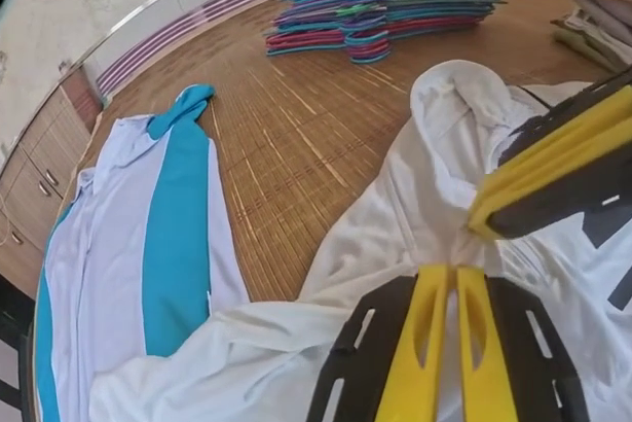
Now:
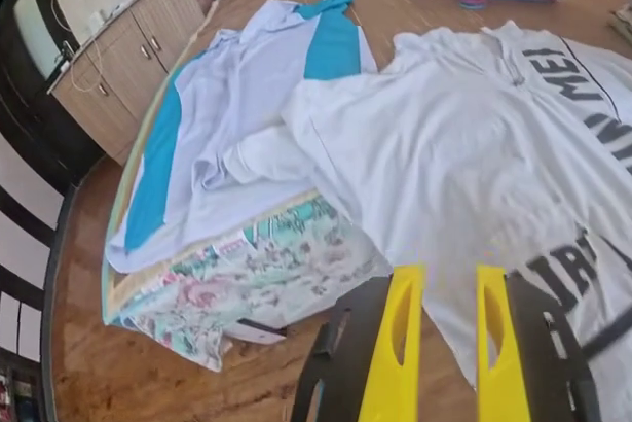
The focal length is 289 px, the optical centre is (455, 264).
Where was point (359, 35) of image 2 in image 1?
[210, 157]
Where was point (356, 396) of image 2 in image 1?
on the gripper
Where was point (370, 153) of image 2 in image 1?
out of view
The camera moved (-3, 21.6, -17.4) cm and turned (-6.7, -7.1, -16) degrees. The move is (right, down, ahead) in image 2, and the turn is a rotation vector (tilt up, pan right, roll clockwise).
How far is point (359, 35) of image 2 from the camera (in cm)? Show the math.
In image 1: (210, 157)
Lens distortion: too large to triangulate
Depth by eye ≈ 46.0 cm
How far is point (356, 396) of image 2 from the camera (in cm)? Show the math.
In image 1: it moves with the camera, so can't triangulate
Depth by eye ≈ 6.8 cm
